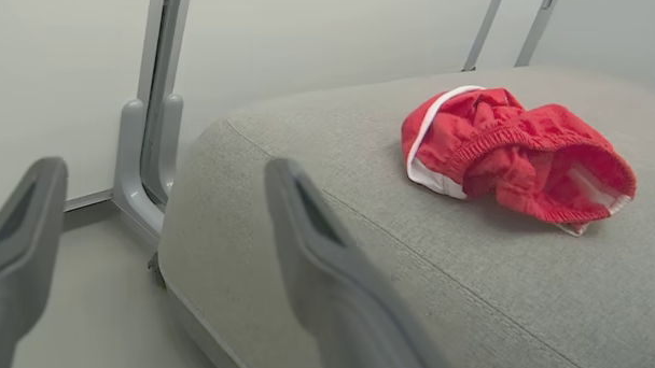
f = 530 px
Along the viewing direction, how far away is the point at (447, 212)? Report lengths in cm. 47.5 cm
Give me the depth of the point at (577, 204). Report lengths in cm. 49.0 cm
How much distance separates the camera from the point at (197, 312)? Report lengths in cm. 60.5 cm
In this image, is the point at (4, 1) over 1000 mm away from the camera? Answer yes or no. no
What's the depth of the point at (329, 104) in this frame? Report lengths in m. 0.628 m
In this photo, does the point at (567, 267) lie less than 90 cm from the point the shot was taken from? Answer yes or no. yes
